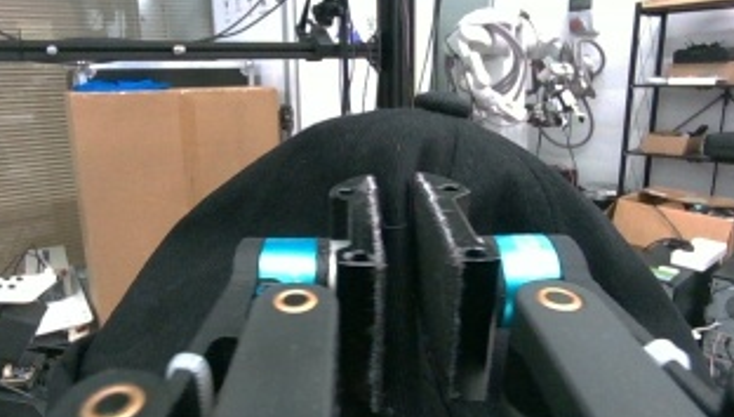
Comparing the point at (615, 48) and the point at (81, 323), the more distant object is the point at (615, 48).
In the real scene, the point at (156, 114) and the point at (615, 48) are separated by 2.82m, point to point.
The image puts the point at (349, 38) at a depth of 1.30m.
